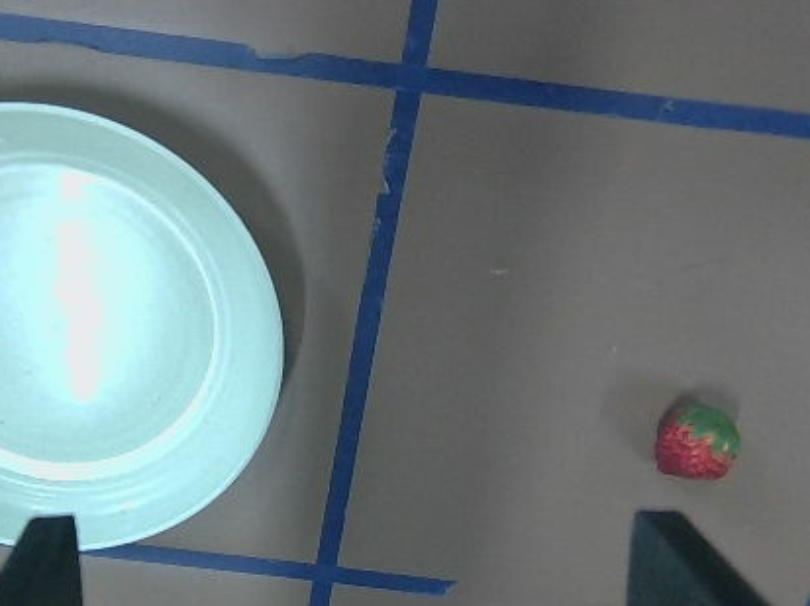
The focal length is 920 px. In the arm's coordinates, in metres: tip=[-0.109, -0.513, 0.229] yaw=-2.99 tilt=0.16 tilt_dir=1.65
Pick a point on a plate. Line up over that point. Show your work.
Plate: pixel (38, 310)
Going straight down, the gripper lands at: (330, 206)
Offset right in the picture: about -0.123 m
Offset up in the picture: about -0.042 m
Picture right, in the arm's axes = (cos(yaw), sin(yaw)) = (cos(-2.99), sin(-2.99)) = (-0.989, -0.151)
Picture up, in the arm's axes = (-sin(yaw), cos(yaw)) = (0.151, -0.989)
Move = offset right * picture right + offset up * picture up = -0.123 * (-0.989, -0.151) + (-0.042) * (0.151, -0.989) = (0.115, 0.060) m
New position = tip + move = (-0.109, -0.513) + (0.115, 0.060) = (0.006, -0.453) m
Length of the move = sqrt(0.115^2 + 0.060^2) = 0.130 m
Lined up to begin with (within 0.02 m)? 0.130 >= 0.02, so no
